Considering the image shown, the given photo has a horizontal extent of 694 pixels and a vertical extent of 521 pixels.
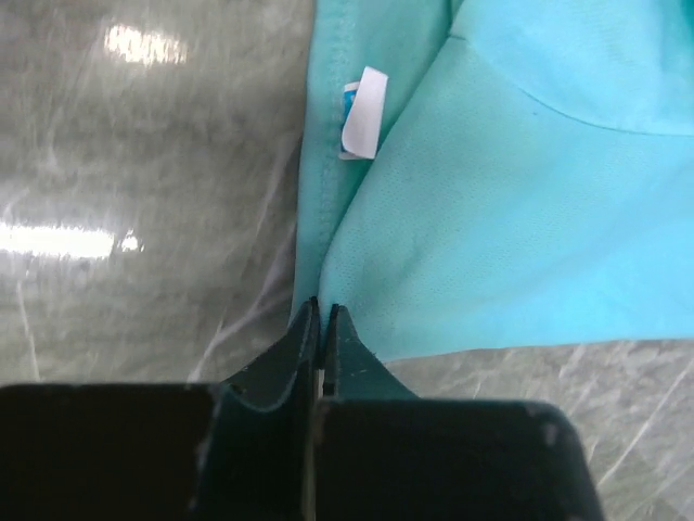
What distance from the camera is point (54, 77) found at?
11.4cm

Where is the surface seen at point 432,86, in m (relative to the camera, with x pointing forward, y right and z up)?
(0.146, 0.030, 0.061)

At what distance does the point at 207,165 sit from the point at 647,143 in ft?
0.59

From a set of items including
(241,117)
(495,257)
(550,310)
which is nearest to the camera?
(241,117)

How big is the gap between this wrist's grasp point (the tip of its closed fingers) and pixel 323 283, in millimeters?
11

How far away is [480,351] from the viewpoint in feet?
0.66

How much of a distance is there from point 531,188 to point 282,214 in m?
0.10

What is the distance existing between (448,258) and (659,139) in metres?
0.11

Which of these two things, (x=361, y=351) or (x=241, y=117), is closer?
(x=361, y=351)

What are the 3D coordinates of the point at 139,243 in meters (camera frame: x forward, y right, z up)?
(0.135, -0.066, 0.006)

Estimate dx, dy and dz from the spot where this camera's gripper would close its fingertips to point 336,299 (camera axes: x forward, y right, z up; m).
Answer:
(0.005, 0.003, 0.005)

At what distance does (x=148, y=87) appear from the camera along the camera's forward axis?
122 mm

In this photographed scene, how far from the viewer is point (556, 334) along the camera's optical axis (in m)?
0.21

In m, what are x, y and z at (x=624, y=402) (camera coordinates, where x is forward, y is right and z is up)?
(0.262, 0.174, -0.087)

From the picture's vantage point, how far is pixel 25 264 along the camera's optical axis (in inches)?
4.96

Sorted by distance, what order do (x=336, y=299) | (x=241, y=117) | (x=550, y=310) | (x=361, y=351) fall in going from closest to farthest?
(x=361, y=351) < (x=241, y=117) < (x=336, y=299) < (x=550, y=310)

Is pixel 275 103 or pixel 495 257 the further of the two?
pixel 495 257

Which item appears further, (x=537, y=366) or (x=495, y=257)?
(x=537, y=366)

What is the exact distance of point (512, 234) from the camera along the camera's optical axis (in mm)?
174

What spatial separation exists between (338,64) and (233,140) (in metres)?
0.04

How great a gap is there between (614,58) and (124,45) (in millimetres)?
172

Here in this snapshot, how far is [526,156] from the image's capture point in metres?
0.17

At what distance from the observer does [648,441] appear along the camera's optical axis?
28.8cm

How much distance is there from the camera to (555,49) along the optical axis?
154 millimetres

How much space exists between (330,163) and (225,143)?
0.114ft

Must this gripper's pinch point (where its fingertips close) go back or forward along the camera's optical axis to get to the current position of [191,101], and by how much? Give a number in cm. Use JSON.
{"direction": "back", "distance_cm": 2.2}

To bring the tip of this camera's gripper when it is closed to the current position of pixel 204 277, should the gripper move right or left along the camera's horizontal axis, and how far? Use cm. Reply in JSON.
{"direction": "left", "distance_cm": 4.3}
